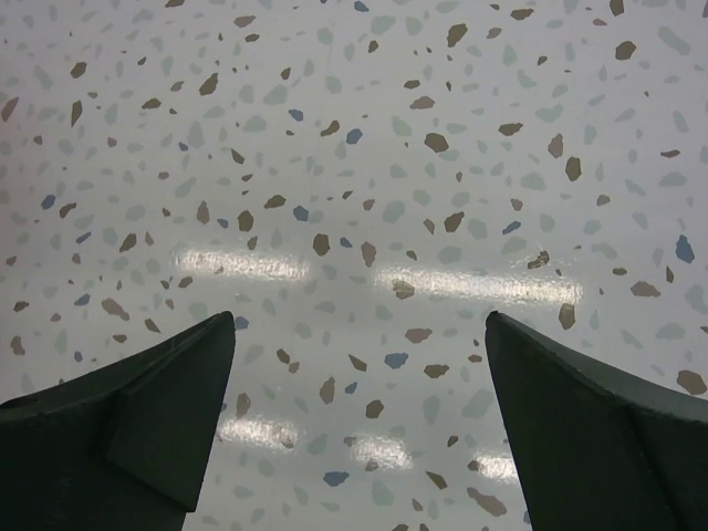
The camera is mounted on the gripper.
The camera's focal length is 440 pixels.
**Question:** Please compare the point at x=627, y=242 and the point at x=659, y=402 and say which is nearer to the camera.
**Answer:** The point at x=659, y=402.

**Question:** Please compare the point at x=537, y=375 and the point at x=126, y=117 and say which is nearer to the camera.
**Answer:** The point at x=537, y=375.

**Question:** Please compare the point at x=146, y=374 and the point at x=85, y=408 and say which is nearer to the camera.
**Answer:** The point at x=85, y=408.

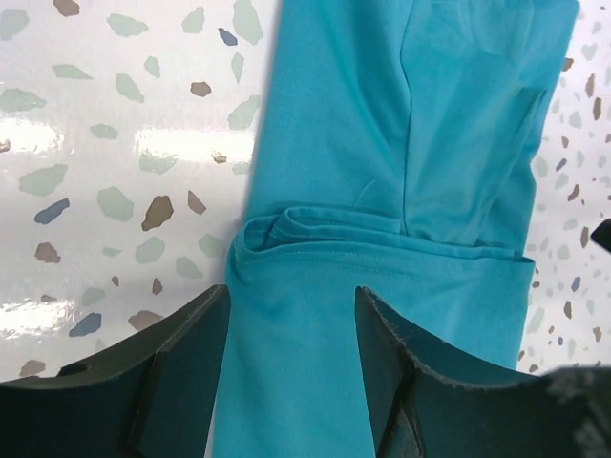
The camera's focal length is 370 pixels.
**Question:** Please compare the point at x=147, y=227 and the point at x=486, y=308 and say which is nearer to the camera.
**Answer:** The point at x=147, y=227.

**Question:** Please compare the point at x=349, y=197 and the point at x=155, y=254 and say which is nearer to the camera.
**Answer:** The point at x=155, y=254.

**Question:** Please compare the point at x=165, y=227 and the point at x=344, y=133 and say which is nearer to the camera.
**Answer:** The point at x=165, y=227.

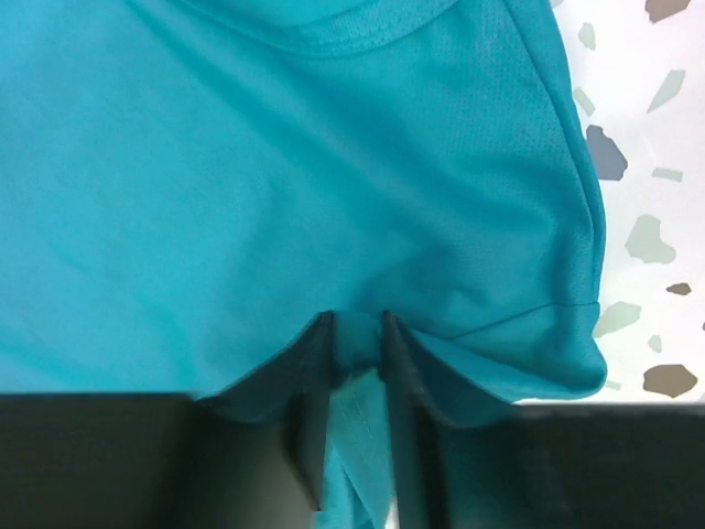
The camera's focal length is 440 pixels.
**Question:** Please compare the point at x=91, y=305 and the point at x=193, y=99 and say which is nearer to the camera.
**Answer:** The point at x=193, y=99.

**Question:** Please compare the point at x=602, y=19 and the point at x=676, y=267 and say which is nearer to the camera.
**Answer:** The point at x=602, y=19.

